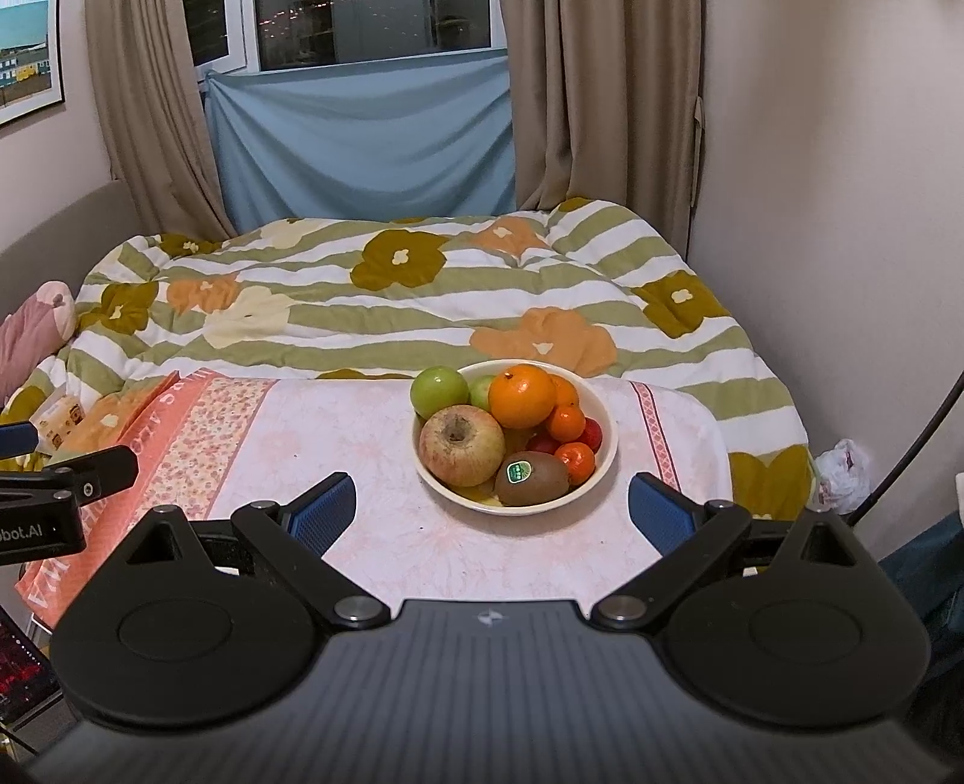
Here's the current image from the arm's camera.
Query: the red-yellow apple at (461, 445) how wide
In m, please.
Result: 0.07 meters.
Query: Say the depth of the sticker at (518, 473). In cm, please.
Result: 36 centimeters.
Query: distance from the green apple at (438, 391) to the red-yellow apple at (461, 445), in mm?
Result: 70 millimeters.
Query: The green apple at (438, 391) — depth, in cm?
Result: 42 centimeters.
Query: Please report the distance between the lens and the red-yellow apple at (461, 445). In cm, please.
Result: 37 centimeters.
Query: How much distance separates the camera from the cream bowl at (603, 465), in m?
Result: 0.38 meters.
